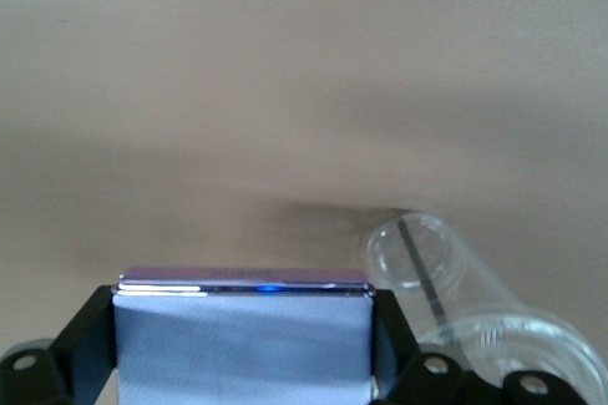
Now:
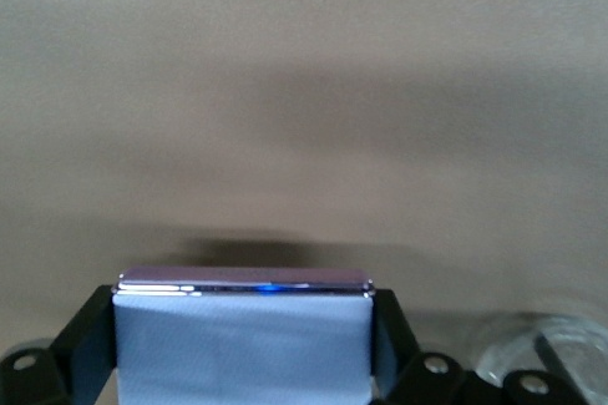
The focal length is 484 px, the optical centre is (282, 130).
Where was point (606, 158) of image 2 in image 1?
[437, 124]
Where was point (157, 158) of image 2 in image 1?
[195, 112]
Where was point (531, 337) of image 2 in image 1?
[396, 220]
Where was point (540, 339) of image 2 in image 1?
[401, 222]
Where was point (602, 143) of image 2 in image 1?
[435, 115]
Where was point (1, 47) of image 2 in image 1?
[114, 46]
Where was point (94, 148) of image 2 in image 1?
[160, 104]
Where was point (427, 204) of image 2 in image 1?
[341, 144]
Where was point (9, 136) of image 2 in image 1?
[113, 95]
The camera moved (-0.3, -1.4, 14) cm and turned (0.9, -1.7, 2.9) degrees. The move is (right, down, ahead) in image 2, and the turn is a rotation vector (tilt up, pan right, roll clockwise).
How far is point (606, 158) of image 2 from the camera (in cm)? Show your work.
In image 1: (437, 124)
Lens distortion: small
Corrected for the turn = (437, 124) rotated by (-0.9, 1.7, -2.9) degrees = (453, 123)
Disparity in x = 453 - 606 = -153 px
Pixels from centre = 453 - 282 = 171 px
Depth = (focal length * move right - pixels from centre * move ahead) / disparity = (484 * (-0.3) - 171 * 14) / (-153) = (-145.2 - 2394) / (-153) = -2539.2 / (-153) = 16.6 cm
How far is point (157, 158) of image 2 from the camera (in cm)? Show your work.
In image 1: (195, 112)
Lens distortion: small
Corrected for the turn = (195, 112) rotated by (-0.9, 1.7, -2.9) degrees = (209, 124)
Disparity in x = 209 - 157 = 52 px
Pixels from centre = 209 - 282 = -73 px
Depth = (focal length * move right - pixels from centre * move ahead) / disparity = (484 * (-0.3) - (-73) * 14) / 52 = (-145.2 - (-1022)) / 52 = 876.8 / 52 = 16.9 cm
